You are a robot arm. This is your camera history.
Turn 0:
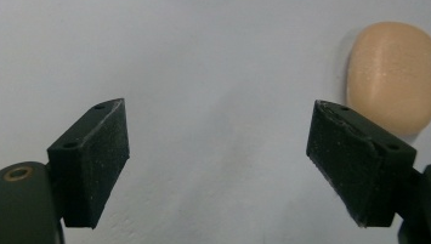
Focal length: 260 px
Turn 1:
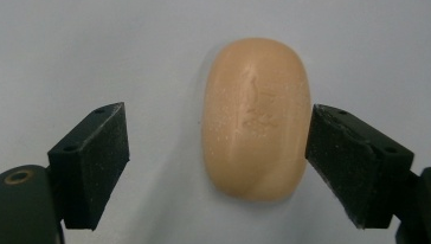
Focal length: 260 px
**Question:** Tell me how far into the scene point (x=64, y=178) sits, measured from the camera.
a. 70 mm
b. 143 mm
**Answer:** a. 70 mm

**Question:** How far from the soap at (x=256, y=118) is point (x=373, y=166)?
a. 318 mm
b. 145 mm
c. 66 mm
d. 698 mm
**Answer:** c. 66 mm

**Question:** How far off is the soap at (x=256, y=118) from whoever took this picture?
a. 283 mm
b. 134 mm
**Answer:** b. 134 mm

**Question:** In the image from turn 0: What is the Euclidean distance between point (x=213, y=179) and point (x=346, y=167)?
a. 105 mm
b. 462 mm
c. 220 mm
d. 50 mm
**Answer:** a. 105 mm

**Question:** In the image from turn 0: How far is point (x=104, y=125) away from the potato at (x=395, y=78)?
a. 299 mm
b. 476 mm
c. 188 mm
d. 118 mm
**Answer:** c. 188 mm

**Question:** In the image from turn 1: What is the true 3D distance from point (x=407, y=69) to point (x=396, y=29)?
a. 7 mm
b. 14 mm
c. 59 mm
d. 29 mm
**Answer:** d. 29 mm

